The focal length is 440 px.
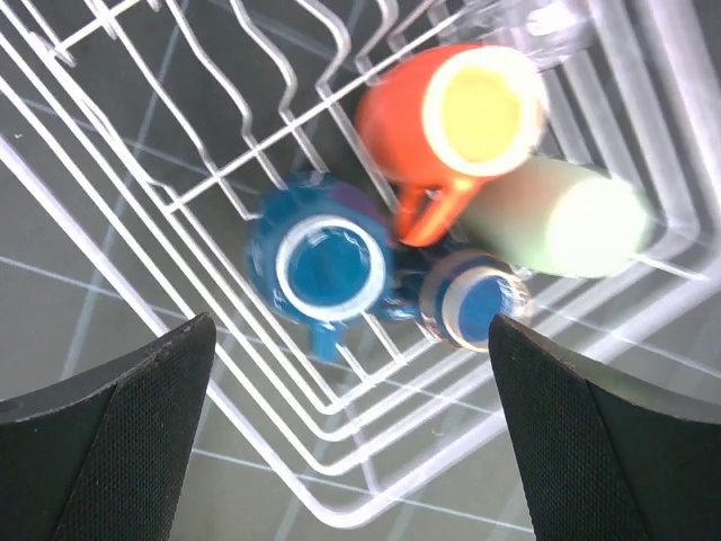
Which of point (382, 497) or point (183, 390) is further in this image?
point (382, 497)

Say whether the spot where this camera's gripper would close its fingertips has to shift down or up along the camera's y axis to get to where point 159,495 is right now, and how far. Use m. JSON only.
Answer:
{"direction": "down", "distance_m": 0.036}

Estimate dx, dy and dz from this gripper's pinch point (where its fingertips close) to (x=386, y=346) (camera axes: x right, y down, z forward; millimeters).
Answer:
(25, 43, 220)

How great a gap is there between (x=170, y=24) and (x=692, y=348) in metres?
0.525

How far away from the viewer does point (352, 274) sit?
206 millimetres

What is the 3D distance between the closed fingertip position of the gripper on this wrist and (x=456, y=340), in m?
0.131

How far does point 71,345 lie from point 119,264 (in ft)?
0.242

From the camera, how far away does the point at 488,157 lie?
0.216m

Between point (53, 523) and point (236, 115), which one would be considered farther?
point (236, 115)

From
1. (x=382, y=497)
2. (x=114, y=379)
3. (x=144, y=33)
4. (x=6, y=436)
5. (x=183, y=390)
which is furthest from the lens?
(x=144, y=33)

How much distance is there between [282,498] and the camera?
1.275 ft

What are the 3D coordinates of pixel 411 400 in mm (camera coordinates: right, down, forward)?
(44, 111, 386)

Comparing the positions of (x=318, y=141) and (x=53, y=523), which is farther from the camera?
(x=318, y=141)

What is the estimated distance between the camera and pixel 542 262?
0.249 meters

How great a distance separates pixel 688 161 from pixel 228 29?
0.388 metres

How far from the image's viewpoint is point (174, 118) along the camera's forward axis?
303 mm

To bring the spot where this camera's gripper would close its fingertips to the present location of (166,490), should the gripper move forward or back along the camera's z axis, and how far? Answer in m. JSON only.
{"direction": "back", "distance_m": 0.038}

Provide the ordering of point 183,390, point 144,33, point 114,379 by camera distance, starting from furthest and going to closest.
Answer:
point 144,33, point 183,390, point 114,379

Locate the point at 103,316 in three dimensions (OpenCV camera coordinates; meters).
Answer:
(-0.192, 0.032, 0.326)

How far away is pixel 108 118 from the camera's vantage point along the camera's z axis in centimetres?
29.6

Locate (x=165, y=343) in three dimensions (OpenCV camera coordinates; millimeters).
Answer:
(-53, 19, 118)

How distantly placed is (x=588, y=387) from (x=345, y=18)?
30.0 cm

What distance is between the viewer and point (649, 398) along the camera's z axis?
8.1 centimetres

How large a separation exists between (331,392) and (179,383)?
0.862 feet

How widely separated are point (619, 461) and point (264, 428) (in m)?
0.332

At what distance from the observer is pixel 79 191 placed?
304 millimetres

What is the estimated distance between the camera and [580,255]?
0.236 meters
